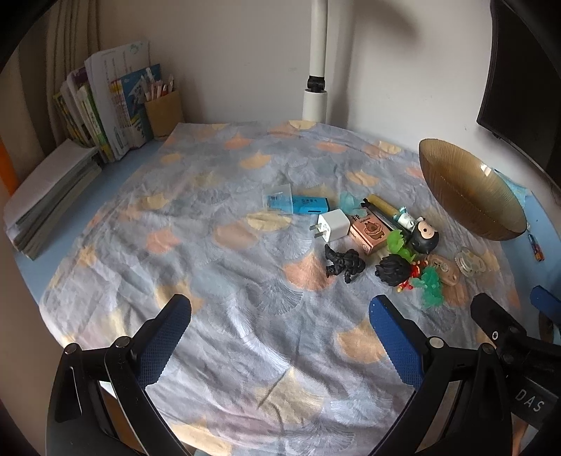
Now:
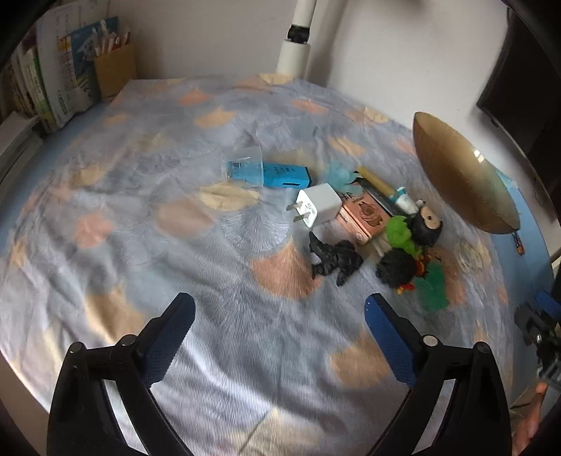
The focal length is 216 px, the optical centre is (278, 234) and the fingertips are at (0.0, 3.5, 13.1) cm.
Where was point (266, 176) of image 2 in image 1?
[295, 206]
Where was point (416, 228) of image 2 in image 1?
[414, 239]
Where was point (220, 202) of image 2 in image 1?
[262, 225]
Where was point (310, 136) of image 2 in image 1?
[331, 173]
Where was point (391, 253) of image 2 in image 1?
[389, 257]
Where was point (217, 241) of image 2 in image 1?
[260, 251]
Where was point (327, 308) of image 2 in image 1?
[338, 298]
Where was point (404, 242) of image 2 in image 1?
[399, 249]
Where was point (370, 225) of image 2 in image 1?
[373, 238]
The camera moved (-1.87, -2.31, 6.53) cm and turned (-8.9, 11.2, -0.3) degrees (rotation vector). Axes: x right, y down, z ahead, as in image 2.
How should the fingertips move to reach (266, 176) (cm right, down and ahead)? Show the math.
Same point in image 1: (295, 206)
Lens distortion: small
Without the rotation = (295, 206) rotated by (8.9, -11.2, 0.3) degrees = (253, 171)
Parallax in x = 253 - 266 = -13 px
Pixels from centre = 253 - 278 = -25 px
Depth = (focal length * move right - pixels from centre * move ahead) / parallax = (216 * (-1.87) - (-25) * 6.53) / (-13) = (-403.92 - (-163.25)) / (-13) = -240.67 / (-13) = 18.5 cm
Right of the camera = (x - centre x) * depth / focal length = (266 - 278) * 18.5 / 216 = -1.0 cm
Down from the camera = (y - centre y) * depth / focal length = (176 - 234) * 18.5 / 216 = -5.0 cm
From the fingertips = (right, down, depth) - fingertips = (-1.0, -5.0, 18.5) - (0.0, 3.5, 13.1) = (-1.0, -8.5, 5.4) cm
Between the fingers? no
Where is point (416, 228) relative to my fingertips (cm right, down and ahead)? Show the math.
Same point in image 1: (414, 239)
Lens distortion: significant, but it mostly cancels in the depth
Without the rotation = (414, 239) rotated by (8.9, -11.2, 0.3) degrees = (362, 207)
Parallax in x = 362 - 416 = -54 px
Pixels from centre = 362 - 278 = 84 px
Depth = (focal length * move right - pixels from centre * move ahead) / parallax = (216 * (-1.87) - 84 * 6.53) / (-54) = (-403.92 - 548.52) / (-54) = -952.44 / (-54) = 17.6 cm
Right of the camera ≈ 13.3 cm
Down from the camera ≈ -0.6 cm
From the fingertips = (right, down, depth) - fingertips = (13.3, -0.6, 17.6) - (0.0, 3.5, 13.1) = (13.3, -4.1, 4.5) cm
Between the fingers? no
